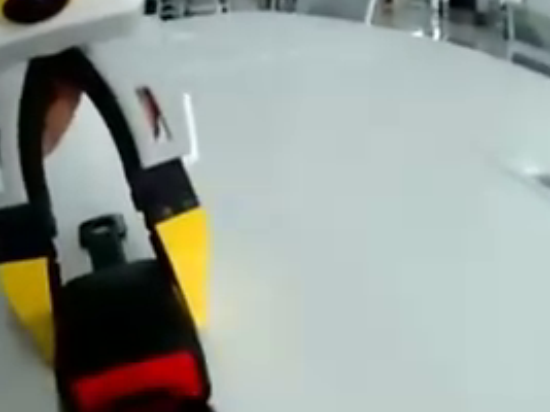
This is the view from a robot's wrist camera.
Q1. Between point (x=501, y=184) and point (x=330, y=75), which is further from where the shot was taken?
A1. Point (x=330, y=75)

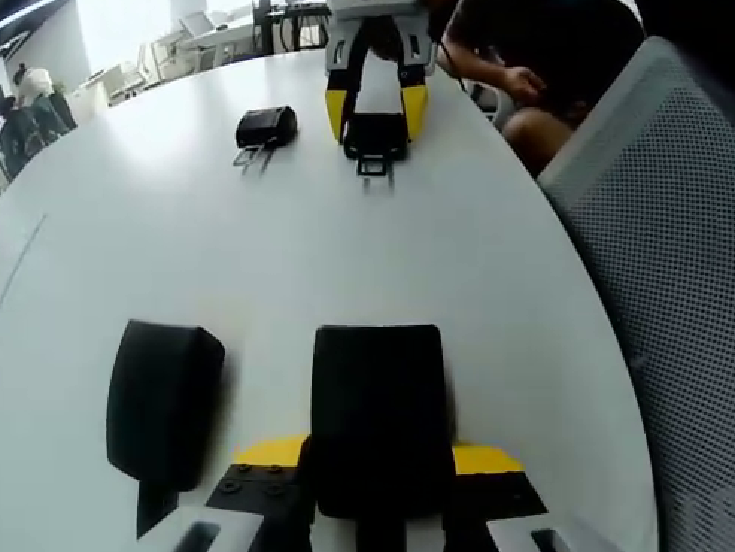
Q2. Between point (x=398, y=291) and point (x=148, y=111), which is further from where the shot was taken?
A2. Point (x=148, y=111)

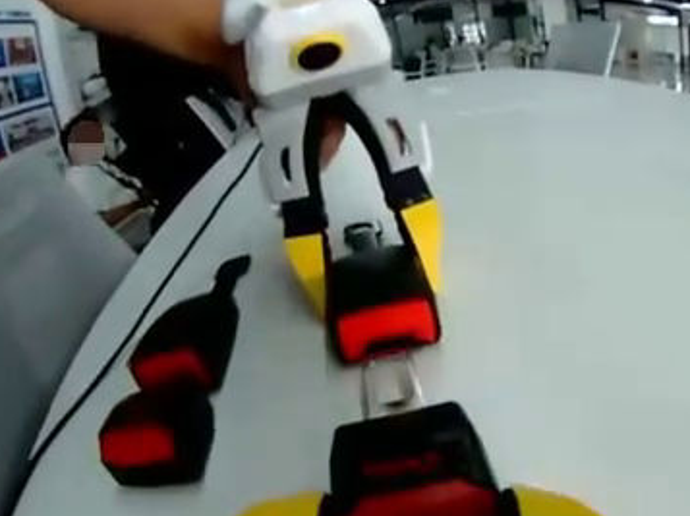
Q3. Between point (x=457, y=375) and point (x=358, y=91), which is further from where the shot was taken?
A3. Point (x=358, y=91)

